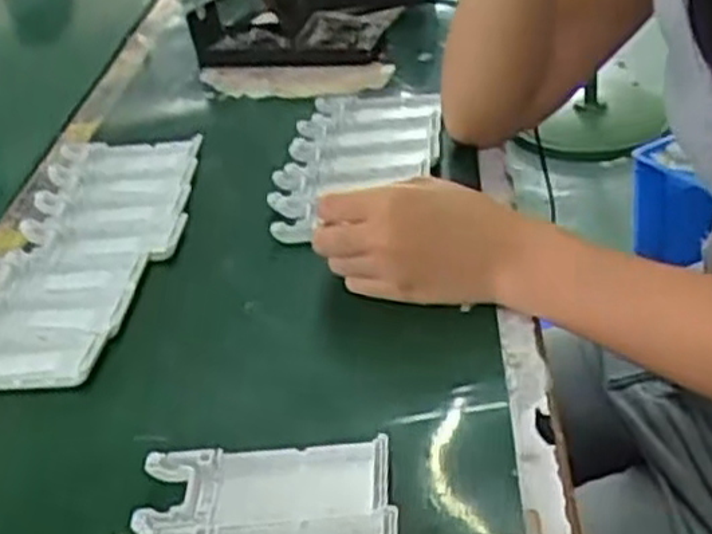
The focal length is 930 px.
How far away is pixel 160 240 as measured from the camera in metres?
0.614

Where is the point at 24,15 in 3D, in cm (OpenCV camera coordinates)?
(-85.1, -64.8, 251.3)

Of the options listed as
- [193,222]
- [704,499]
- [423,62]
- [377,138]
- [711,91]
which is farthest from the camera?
[423,62]

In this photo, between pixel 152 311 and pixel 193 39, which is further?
pixel 193 39

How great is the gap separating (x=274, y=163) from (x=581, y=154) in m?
1.856

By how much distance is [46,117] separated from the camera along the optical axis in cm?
163.6

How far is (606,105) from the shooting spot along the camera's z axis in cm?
247.4

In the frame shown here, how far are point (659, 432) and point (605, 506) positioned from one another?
2.77 inches

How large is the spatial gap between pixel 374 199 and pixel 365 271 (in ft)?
0.136

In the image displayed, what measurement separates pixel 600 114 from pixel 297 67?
171.8cm

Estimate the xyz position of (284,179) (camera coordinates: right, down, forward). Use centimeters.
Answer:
(-4.8, -6.0, 65.1)

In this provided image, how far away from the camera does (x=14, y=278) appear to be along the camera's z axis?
1.928 ft

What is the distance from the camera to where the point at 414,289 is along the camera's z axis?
0.507 m

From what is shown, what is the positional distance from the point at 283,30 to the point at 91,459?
21.16 inches

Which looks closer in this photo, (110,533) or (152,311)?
(110,533)

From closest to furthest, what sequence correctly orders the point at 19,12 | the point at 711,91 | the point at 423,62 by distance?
the point at 711,91
the point at 423,62
the point at 19,12

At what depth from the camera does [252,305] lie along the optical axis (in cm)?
55.9

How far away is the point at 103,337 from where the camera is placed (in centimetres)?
51.7

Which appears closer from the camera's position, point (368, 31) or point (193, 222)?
point (193, 222)

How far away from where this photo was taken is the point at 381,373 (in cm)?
48.8

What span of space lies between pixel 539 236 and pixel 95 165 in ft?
1.245

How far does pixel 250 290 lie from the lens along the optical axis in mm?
570

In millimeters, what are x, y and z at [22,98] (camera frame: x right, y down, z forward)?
(-543, -274, 1585)
